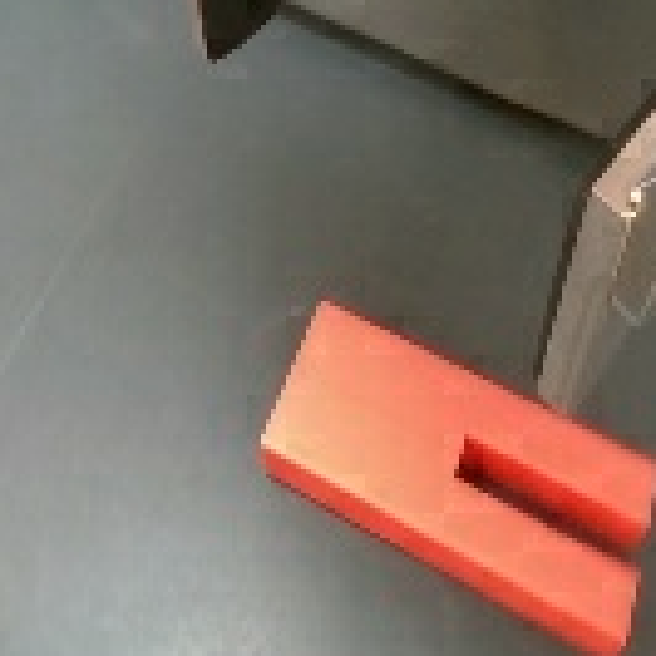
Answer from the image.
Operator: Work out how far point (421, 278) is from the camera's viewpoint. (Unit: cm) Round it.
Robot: 25 cm
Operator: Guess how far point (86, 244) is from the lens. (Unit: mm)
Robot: 258 mm
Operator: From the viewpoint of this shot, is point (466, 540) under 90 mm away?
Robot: No
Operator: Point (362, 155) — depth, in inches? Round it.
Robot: 11 in
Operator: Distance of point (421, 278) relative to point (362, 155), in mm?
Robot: 44 mm
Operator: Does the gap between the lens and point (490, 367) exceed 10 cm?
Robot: Yes
